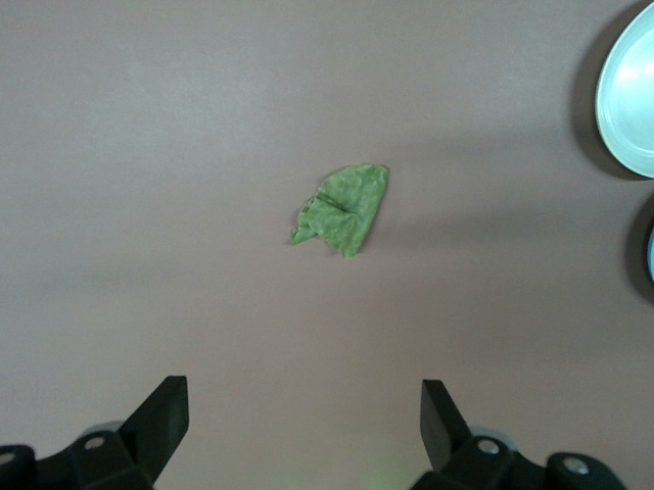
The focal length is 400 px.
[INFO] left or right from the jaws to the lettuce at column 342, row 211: right
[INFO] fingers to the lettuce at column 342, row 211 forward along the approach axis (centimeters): 31.8
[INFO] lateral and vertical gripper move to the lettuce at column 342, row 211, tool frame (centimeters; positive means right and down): [2.5, -8.0]
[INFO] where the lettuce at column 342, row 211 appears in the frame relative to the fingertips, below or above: above
